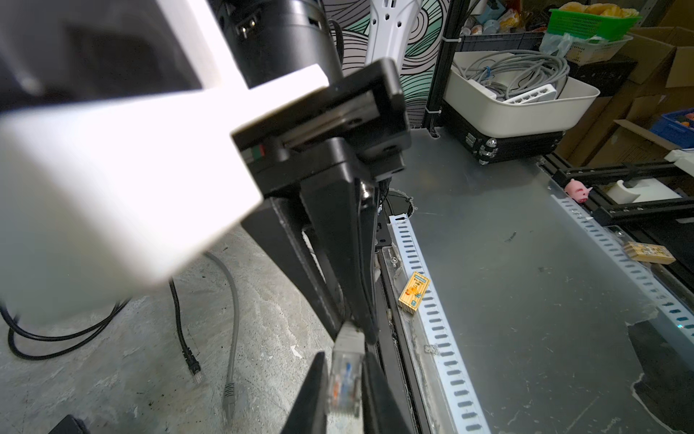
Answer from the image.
Prompt: Estimate how far the surface at (x=339, y=182) lies from the plug at (x=345, y=375) in the physical scene. Tell me briefly.
Response: Somewhere around 6.5 centimetres.

Prompt: If you measured straight from the surface at (x=311, y=90) to the surface at (x=326, y=344) with a ruler, what would you get? Tell me briefly.
Response: About 33.8 centimetres, straight-line.

Prompt: please estimate depth for the surface at (x=233, y=350)
Tell me briefly.
Response: Approximately 34.8 centimetres.

Prompt: Camera-to-plug at (x=345, y=375) range? Tell me briefly.
Response: Close to 8.7 centimetres.

Prompt: How much distance separates the camera from the surface at (x=468, y=232)? Tell me briefly.
Response: 47.6 centimetres from the camera.

